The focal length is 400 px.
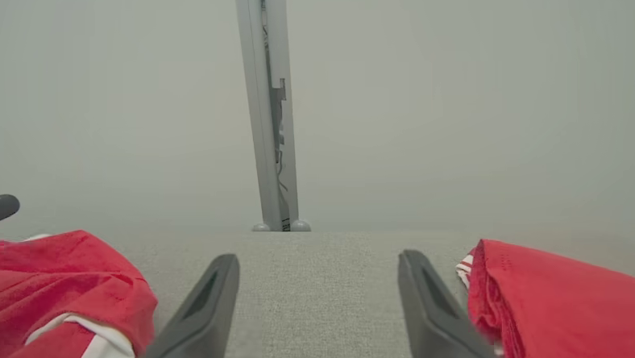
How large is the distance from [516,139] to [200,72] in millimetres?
533

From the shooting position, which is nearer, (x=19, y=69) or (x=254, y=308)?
(x=254, y=308)

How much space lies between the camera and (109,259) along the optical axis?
0.274 m

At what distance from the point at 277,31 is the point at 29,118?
0.464m

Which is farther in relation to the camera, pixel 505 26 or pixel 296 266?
pixel 505 26

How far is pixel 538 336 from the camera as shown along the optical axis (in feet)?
0.731

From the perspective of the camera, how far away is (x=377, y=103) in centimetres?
67.3

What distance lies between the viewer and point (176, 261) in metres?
0.384

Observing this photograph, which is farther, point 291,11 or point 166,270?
point 291,11

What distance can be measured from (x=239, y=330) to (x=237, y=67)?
0.491 meters

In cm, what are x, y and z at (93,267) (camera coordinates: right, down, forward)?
(-15.5, 6.1, 26.7)

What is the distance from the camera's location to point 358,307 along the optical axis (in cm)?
30.1

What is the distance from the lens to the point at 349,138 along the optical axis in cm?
69.5

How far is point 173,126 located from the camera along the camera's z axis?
70.1 cm

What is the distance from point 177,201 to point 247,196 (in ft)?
0.439

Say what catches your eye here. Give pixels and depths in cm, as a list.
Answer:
- folded red garment [628,325]: 22.7 cm

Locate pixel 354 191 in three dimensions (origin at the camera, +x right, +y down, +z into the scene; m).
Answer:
(0.067, 0.023, 0.727)

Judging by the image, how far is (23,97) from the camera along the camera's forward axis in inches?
27.21
